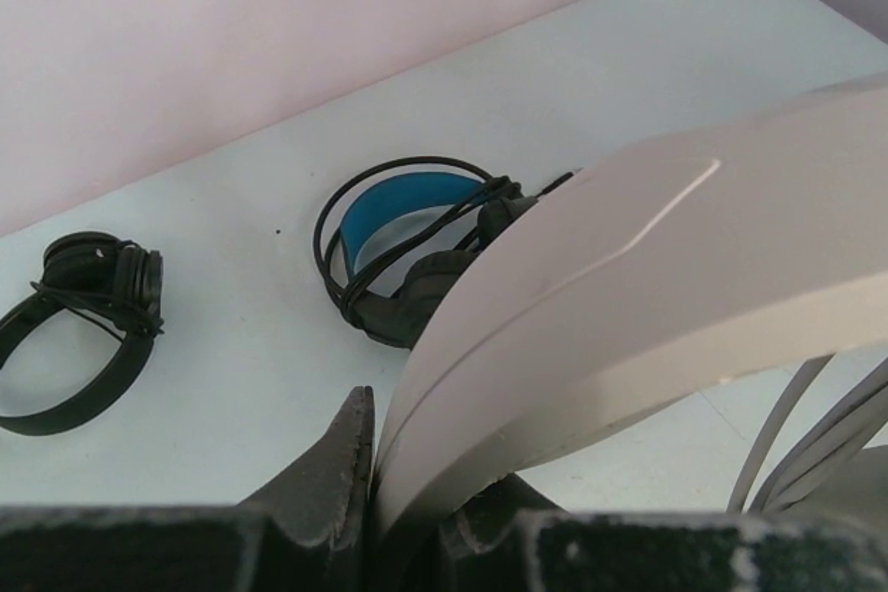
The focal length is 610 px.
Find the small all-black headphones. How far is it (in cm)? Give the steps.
Pixel: (100, 280)
Opposite edges: (10, 429), (139, 245)
Size in the image = √((139 - 10)² + (429 - 245)²) = 225 px
Actual size ≈ 16.6 cm
Depth = focal length × actual size / size in the image = 610 × 16.6 / 225 = 45.0 cm
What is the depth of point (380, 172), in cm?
54.3
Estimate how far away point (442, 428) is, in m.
0.079
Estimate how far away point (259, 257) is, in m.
0.554
